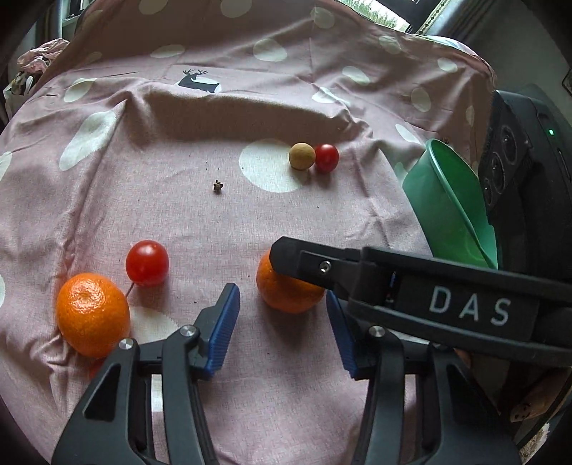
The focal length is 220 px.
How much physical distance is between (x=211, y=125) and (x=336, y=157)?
12.5 cm

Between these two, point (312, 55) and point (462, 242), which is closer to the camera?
point (462, 242)

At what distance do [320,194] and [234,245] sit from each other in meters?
0.094

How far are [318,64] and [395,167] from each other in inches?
10.75

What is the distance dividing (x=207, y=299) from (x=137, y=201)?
0.297 ft

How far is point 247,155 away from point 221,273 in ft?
0.374

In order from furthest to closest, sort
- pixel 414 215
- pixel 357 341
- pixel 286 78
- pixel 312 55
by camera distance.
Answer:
1. pixel 312 55
2. pixel 286 78
3. pixel 414 215
4. pixel 357 341

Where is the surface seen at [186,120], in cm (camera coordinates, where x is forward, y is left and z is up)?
(17.1, 9.4, 10.7)

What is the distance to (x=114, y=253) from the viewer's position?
0.113m

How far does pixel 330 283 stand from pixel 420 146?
38.8 cm

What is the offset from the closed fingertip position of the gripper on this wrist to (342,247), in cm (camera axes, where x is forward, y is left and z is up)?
(4.5, -4.6, 2.4)

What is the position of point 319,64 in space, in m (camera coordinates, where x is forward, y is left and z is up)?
(0.333, -0.065, 0.333)

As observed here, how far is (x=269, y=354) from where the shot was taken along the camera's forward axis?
0.391 feet

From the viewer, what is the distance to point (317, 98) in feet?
0.906

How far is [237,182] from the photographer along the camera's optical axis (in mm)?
174

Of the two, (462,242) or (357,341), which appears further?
(462,242)

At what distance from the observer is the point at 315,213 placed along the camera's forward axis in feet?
0.605

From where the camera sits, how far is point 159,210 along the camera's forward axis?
0.457 feet

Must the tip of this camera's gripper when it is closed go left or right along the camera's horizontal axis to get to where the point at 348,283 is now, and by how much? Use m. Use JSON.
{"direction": "right", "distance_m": 0.021}

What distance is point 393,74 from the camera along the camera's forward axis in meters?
0.393

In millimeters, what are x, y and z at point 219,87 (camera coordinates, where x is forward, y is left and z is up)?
(235, 90, 196)

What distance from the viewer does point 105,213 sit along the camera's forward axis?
0.118 metres

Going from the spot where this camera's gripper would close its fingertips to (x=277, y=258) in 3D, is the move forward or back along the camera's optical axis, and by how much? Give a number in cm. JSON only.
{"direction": "back", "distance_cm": 2.2}

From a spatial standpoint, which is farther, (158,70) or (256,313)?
(158,70)

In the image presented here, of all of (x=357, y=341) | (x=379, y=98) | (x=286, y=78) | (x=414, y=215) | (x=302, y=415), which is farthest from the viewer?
(x=379, y=98)

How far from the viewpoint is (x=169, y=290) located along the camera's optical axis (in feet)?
0.388

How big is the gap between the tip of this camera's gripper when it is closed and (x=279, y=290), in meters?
0.019
